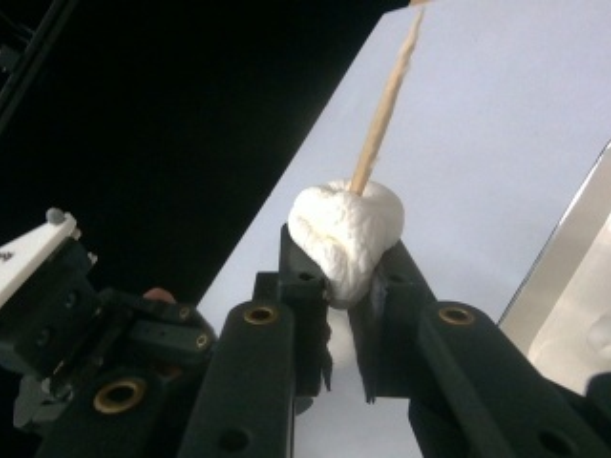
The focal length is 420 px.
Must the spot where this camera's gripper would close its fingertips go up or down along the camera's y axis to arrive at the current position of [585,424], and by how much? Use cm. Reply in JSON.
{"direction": "down", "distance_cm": 1.7}

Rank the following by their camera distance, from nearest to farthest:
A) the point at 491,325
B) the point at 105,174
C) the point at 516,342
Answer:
1. the point at 491,325
2. the point at 516,342
3. the point at 105,174

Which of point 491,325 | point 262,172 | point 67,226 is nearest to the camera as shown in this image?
point 491,325

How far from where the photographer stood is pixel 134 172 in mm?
961

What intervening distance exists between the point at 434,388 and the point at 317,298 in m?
0.026

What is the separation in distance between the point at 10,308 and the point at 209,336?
0.255 ft

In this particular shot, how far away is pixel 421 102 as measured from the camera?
1.147 ft

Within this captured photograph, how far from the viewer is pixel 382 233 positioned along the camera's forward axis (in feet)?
0.311

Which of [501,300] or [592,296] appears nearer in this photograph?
[592,296]

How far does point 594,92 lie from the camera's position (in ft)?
0.761

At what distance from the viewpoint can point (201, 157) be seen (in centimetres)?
99.8

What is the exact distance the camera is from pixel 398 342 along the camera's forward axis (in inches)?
3.16

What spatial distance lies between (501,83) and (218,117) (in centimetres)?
79.2

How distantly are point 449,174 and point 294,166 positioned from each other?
219mm

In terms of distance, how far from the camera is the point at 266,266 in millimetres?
418

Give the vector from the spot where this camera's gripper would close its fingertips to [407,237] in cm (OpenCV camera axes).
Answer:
(6.4, -0.1, 17.5)

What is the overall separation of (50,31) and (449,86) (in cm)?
87.6

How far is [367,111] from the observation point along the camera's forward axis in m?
0.408

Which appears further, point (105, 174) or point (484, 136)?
point (105, 174)

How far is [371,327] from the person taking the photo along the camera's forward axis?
85 mm

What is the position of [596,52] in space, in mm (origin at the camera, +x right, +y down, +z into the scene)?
(169, -102, 244)

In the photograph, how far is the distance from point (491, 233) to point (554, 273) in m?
0.052

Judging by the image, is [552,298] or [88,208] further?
[88,208]

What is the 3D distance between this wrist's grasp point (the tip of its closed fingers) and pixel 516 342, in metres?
0.126

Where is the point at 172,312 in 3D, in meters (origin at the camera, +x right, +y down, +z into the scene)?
(-0.063, 0.039, 0.194)

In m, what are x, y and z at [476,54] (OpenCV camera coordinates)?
(0.133, -0.136, 0.325)

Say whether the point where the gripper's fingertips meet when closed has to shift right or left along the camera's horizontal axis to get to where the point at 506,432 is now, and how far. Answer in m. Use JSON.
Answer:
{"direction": "right", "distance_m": 0.018}
